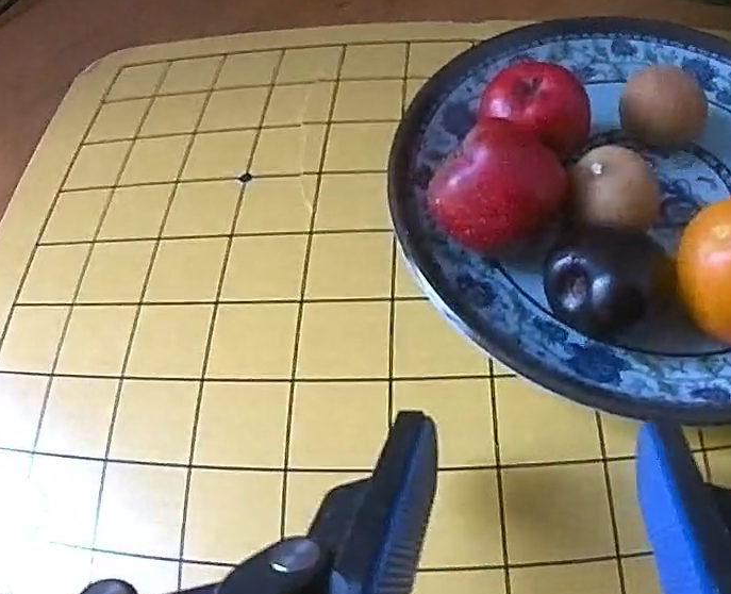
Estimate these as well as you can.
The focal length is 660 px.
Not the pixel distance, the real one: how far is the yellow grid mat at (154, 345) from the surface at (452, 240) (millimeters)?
83 mm

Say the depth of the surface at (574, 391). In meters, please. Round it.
0.13 m

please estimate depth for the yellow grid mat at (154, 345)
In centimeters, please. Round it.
17 cm

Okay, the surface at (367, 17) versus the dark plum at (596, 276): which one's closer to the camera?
the dark plum at (596, 276)

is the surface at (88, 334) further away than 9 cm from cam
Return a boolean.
true

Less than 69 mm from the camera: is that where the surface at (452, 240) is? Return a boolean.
false

